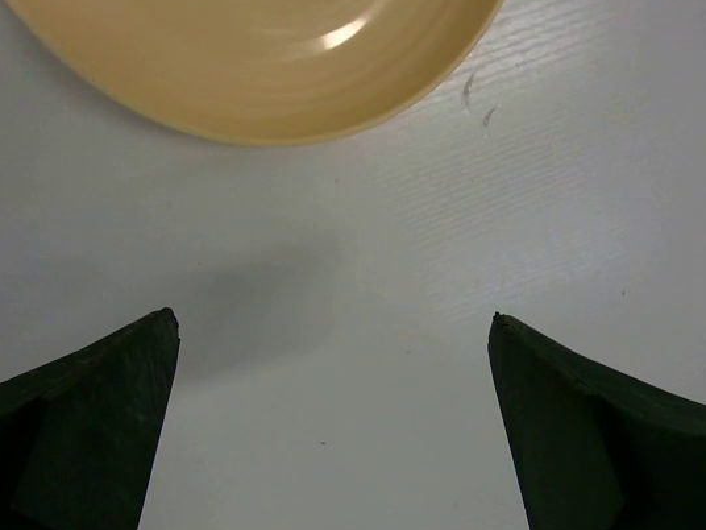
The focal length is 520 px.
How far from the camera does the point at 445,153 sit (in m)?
0.239

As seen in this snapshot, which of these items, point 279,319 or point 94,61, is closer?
point 94,61

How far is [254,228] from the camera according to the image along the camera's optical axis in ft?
0.761

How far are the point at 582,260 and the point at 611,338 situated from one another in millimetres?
55

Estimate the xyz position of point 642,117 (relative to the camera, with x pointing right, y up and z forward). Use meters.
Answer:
(0.144, 0.073, 0.253)

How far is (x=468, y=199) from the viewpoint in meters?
0.248

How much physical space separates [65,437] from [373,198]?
0.563 ft

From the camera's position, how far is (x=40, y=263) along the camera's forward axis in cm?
21.8

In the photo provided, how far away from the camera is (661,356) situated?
0.304 m

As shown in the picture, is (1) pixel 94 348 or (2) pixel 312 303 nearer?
(1) pixel 94 348

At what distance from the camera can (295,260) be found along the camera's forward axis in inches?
9.46

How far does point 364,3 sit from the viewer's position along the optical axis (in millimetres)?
206

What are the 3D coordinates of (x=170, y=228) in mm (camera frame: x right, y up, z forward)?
(-79, 16, 224)

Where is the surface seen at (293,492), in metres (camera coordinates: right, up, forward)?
(-0.033, -0.124, 0.281)

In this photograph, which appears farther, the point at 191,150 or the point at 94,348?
the point at 191,150

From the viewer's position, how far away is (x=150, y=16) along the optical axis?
0.192 meters

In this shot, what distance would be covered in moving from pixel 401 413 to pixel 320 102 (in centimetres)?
16.6

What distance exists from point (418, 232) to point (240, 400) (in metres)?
0.120

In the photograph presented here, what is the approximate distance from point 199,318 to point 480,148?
15.3cm

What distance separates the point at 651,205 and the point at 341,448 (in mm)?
210

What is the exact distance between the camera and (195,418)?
0.255m

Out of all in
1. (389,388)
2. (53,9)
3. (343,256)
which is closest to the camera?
(53,9)

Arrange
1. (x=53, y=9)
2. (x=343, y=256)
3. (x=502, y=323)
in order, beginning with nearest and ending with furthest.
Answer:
1. (x=502, y=323)
2. (x=53, y=9)
3. (x=343, y=256)
